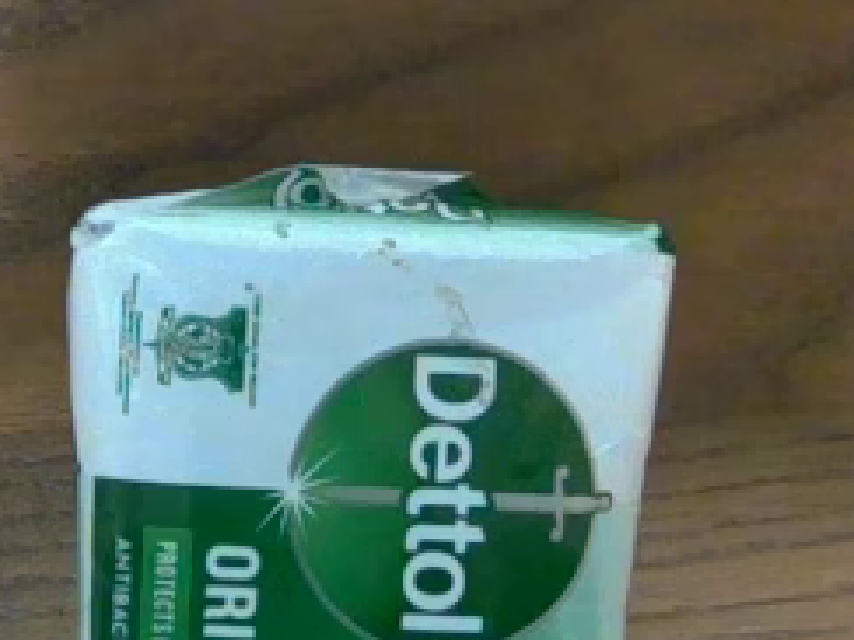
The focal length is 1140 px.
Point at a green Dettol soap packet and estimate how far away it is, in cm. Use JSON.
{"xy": [372, 340], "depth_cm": 9.8}
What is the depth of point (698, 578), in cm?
13.1
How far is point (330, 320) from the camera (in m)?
0.098
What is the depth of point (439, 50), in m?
0.127
